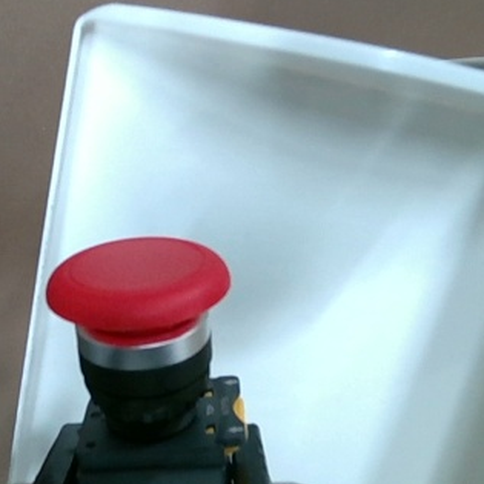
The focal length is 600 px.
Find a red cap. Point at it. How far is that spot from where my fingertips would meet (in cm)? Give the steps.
Where the fingertips would meet: at (159, 454), depth ~ 16.4 cm
Red cap: at (135, 289), depth ~ 12.2 cm
Forward = object depth - fingertip depth = 12.2 - 16.4 = -4.2 cm
Right of the fingertips ~ -0.2 cm
Down from the fingertips ~ -4.9 cm
Total distance = sqrt(forward**2 + right**2 + down**2) = sqrt((-4.2)**2 + (-0.2)**2 + (-4.9)**2) = 6.5 cm
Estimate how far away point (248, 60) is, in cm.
15.6
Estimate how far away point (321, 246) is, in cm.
18.7
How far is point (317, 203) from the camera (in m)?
0.180
